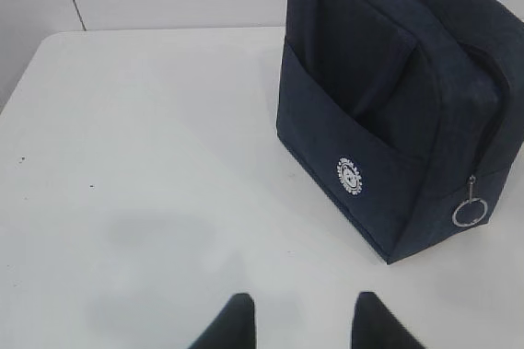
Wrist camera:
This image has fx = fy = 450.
What lateral offset do the fingertips have to make up to be aligned with the small round white logo at pixel (x=351, y=179)? Tell me briefly. It comes to 44 millimetres right.
The bag at pixel (x=410, y=100): left or right of the hand? Tell me briefly. My answer: right.
Tool frame: the bag at pixel (x=410, y=100)'s up/down offset from the tool axis? Tell me briefly. Around 30 millimetres up, I think.
Would the small round white logo at pixel (x=351, y=179) remain out ahead of the end effector after it moves 200 millimetres forward? Yes
